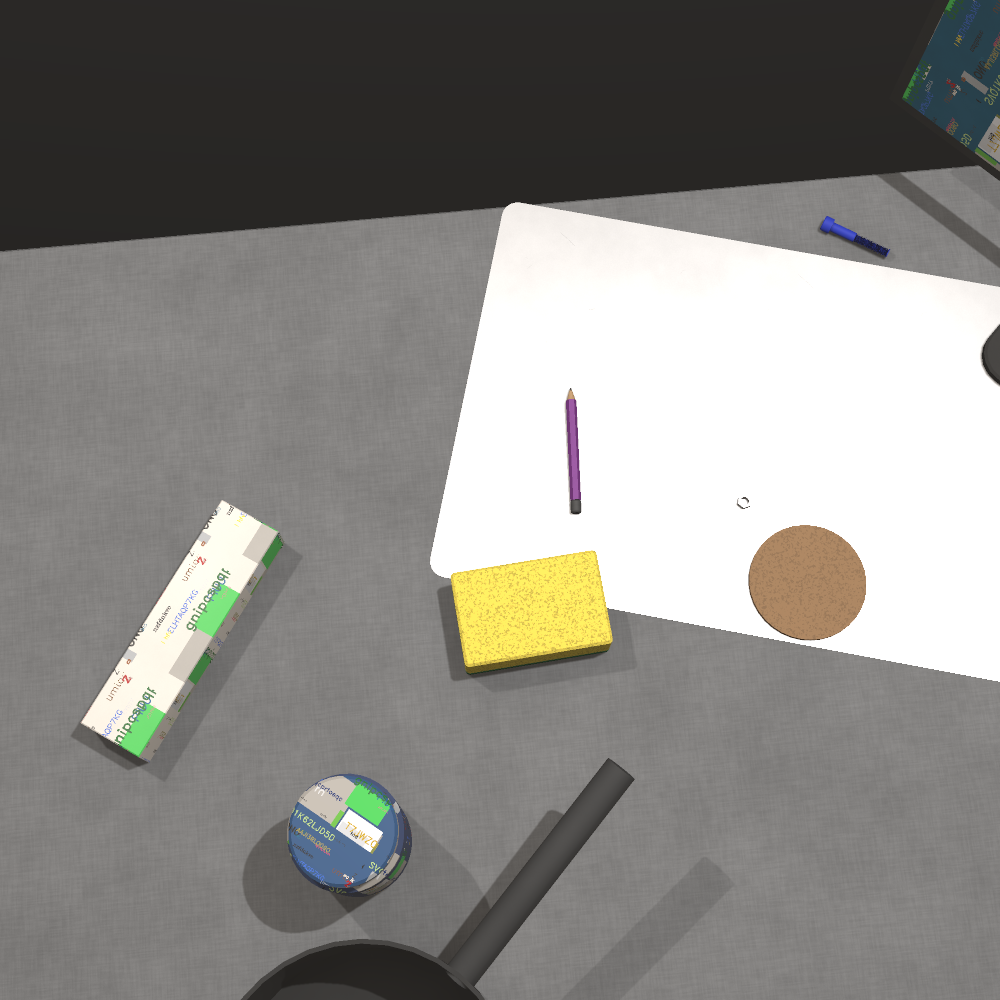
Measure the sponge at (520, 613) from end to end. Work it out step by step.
Real size ≈ 10.8 cm
Edges: (458, 624), (604, 600)
Size in the image = √((604 - 458)² + (624 - 600)²) = 148 px
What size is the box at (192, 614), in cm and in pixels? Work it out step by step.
Real size ≈ 19.0 cm
Edges: (114, 742), (253, 518)
Size in the image = √((253 - 114)² + (742 - 518)²) = 264 px
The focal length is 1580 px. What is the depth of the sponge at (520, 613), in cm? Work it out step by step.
Depth = focal length × real size / size in the image = 1580 × 10.8 / 148 = 115.3 cm
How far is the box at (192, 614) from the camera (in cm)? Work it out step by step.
Depth = focal length × real size / size in the image = 1580 × 19.0 / 264 = 113.7 cm
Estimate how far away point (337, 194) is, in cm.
182.9
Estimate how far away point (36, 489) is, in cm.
121.4
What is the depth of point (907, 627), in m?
1.19
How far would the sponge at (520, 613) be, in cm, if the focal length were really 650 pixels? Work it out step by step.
Depth = focal length × real size / size in the image = 650 × 10.8 / 148 = 47.4 cm
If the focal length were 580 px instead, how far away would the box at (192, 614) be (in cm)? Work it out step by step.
Depth = focal length × real size / size in the image = 580 × 19.0 / 264 = 41.7 cm
